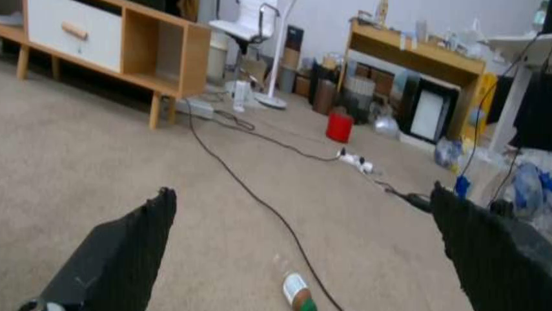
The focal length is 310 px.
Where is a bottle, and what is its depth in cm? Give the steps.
Location: (297, 293)
Edge pixels: (284, 293), (304, 282)
Span in the image = √((304 − 284)² + (293 − 282)²) = 23 px
Real span ≈ 4.9 cm
Distance from the camera = focal length × real span ÷ span in the image = 310 × 4.9 ÷ 23 = 66.0 cm
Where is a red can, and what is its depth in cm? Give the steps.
Location: (341, 122)
Edge pixels: (328, 124), (350, 130)
Span in the image = √((350 − 328)² + (130 − 124)²) = 23 px
Real span ≈ 16.4 cm
Distance from the camera = focal length × real span ÷ span in the image = 310 × 16.4 ÷ 23 = 221.0 cm
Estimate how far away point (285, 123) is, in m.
2.294
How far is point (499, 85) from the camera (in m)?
3.885
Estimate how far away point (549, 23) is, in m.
1.422
